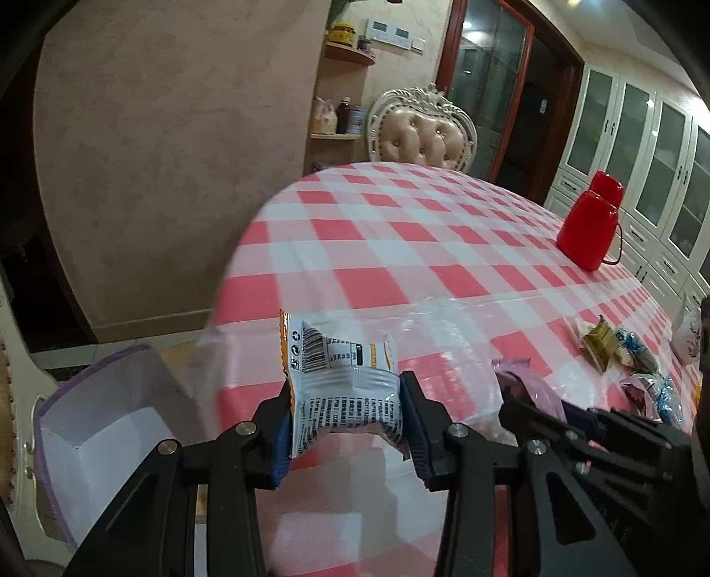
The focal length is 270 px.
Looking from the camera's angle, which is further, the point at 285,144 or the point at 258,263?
the point at 285,144

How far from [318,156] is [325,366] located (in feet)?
3.632

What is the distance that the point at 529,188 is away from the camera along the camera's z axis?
203.9 centimetres

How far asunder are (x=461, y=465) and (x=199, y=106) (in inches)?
37.09

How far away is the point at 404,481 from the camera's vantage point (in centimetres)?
12.3

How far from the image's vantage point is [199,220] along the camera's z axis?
2.633 ft

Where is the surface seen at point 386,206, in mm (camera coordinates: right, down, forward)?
(58, -156, 418)

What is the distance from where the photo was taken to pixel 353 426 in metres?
0.091

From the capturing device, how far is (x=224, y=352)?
0.167m

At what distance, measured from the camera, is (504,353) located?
8.30 inches

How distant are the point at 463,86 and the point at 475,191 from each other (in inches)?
59.59

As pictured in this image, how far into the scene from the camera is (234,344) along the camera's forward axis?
0.570 feet

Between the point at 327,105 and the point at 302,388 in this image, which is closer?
the point at 302,388

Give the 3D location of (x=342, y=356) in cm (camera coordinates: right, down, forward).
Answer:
(-0.3, 2.1, 10.7)

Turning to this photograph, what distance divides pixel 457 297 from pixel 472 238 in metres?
0.183

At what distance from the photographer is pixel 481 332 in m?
0.227

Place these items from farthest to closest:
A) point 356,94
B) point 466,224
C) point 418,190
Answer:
point 356,94 → point 418,190 → point 466,224
